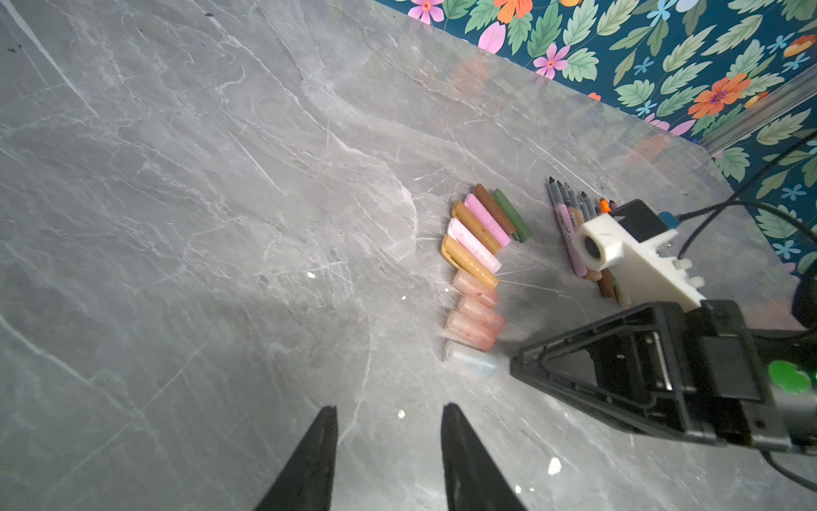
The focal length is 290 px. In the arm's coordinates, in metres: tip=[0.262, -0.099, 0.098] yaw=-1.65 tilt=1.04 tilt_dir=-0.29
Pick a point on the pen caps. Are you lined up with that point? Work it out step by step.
Pen caps: pixel (475, 265)
Where the gripper would land if lowered straight down: (336, 433)
Error right in the image ≈ 0.104 m
Error up in the image ≈ 0.113 m
Image right, in the arm's axes = (cos(yaw), sin(yaw)) = (cos(-1.65), sin(-1.65)) = (-0.079, -0.997)
Image up, in the arm's axes = (-sin(yaw), cos(yaw)) = (0.997, -0.079)
Move = error right × image right + error up × image up = 0.104 × (-0.079, -0.997) + 0.113 × (0.997, -0.079) = (0.104, -0.113) m
New position = tip + move = (0.262, -0.099) + (0.104, -0.113) = (0.366, -0.212) m
Distance to move = √(0.104² + (-0.113)²) = 0.154 m
Lined up (within 0.02 m)? 0.154 ≥ 0.02, so no
